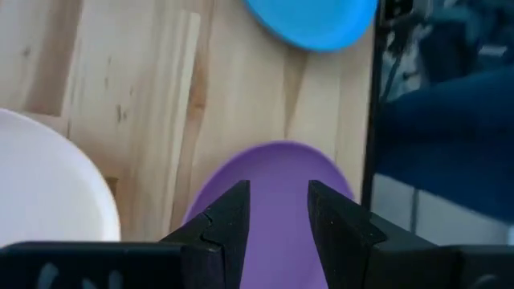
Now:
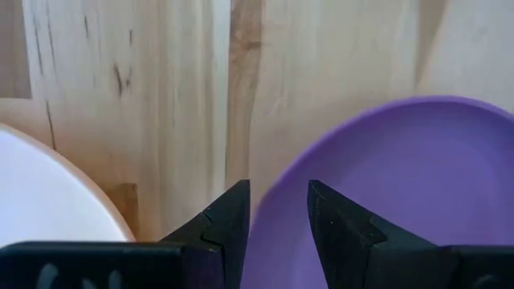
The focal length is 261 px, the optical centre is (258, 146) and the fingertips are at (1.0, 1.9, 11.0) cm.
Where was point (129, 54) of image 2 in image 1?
[129, 100]
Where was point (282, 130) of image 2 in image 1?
[212, 154]
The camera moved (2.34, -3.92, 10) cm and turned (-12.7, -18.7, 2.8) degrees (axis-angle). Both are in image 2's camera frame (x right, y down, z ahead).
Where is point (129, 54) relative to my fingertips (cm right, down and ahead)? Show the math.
Same point in image 1: (129, 100)
Lens distortion: small
Corrected for the turn = (129, 100) rotated by (12.7, 18.7, -2.8) degrees = (216, 49)
Shift in x = 216 - 129 = 87 px
Pixels from centre = 216 - 258 = -42 px
Depth = (focal length * move right - pixels from centre * move ahead) / shift = (261 * 2.34 - (-42) * 10) / 87 = (610.74 - (-420)) / 87 = 1030.74 / 87 = 11.8 cm
Right of the camera = (x - centre x) * depth / focal length = (129 - 258) * 11.8 / 261 = -5.8 cm
Down from the camera = (y - centre y) * depth / focal length = (54 - 146) * 11.8 / 261 = -4.2 cm
From the fingertips = (right, down, depth) - fingertips = (-5.8, -4.2, 11.8) - (1.0, 1.9, 11.0) = (-6.8, -6.1, 0.8) cm
Between the fingers? no
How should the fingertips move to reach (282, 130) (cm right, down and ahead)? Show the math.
Same point in image 1: (212, 154)
Lens distortion: small
Corrected for the turn = (212, 154) rotated by (12.7, 18.7, -2.8) degrees = (297, 95)
Shift in y = 95 - 130 = -35 px
Pixels from centre = 95 - 146 = -51 px
Depth = (focal length * move down - pixels from centre * move ahead) / shift = (261 * (-3.92) - (-51) * 10) / (-35) = (-1023.12 - (-510)) / (-35) = -513.12 / (-35) = 14.7 cm
Right of the camera = (x - centre x) * depth / focal length = (282 - 258) * 14.7 / 261 = 1.4 cm
Down from the camera = (y - centre y) * depth / focal length = (130 - 146) * 14.7 / 261 = -0.9 cm
From the fingertips = (right, down, depth) - fingertips = (1.4, -0.9, 14.7) - (1.0, 1.9, 11.0) = (0.4, -2.8, 3.7) cm
Between the fingers? no
